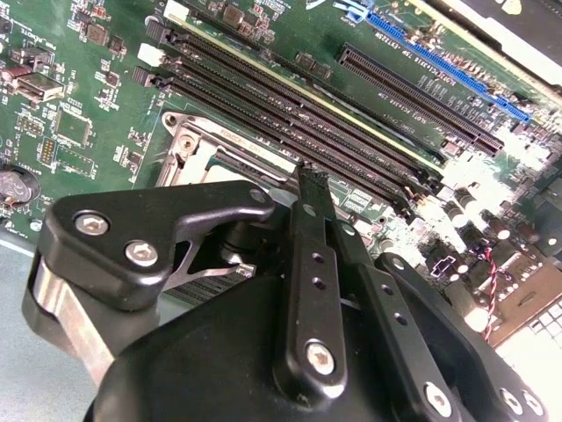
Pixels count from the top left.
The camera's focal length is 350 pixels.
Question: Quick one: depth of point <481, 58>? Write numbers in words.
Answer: four inches

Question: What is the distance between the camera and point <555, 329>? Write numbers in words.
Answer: seven inches

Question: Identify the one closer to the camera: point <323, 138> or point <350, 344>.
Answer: point <350, 344>

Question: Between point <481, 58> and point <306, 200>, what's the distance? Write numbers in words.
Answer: three inches

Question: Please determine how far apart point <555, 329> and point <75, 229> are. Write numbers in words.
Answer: eight inches

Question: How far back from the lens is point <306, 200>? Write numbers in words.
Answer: five inches

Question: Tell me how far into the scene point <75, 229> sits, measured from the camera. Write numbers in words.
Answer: three inches

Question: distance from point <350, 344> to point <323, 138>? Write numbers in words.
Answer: four inches

